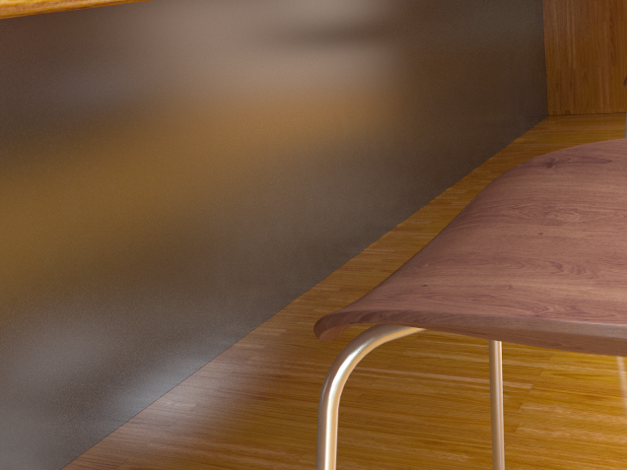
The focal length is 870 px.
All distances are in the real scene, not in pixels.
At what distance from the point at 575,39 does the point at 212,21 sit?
6.30ft

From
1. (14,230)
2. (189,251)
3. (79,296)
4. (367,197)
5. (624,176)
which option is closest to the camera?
(624,176)

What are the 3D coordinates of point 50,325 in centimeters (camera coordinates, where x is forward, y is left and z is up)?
(112, 33, -11)

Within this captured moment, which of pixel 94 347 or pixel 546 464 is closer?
pixel 546 464

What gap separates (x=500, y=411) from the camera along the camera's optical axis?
0.84 m

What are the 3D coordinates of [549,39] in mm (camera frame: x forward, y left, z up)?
(3005, -820, 679)

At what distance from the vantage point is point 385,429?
3.66 feet

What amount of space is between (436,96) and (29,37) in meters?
1.28

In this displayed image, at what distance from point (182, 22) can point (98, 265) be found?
0.40 metres

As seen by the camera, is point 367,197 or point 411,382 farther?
point 367,197

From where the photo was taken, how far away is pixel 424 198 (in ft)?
7.01

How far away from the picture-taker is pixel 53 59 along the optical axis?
44.1 inches

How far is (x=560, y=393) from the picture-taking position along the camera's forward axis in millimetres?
1135

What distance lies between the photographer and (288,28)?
1584 millimetres

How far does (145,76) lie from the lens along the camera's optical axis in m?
1.26

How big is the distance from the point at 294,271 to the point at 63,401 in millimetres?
575

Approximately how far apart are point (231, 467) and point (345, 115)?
2.92 ft

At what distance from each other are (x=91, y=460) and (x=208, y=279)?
354 millimetres

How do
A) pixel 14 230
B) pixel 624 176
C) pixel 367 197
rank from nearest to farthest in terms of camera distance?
1. pixel 624 176
2. pixel 14 230
3. pixel 367 197

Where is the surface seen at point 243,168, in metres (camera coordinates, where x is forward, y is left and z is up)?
(1.47, 0.12, 0.11)

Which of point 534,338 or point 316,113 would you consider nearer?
point 534,338

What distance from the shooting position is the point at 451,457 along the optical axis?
1026 mm

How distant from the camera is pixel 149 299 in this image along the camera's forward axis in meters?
1.28
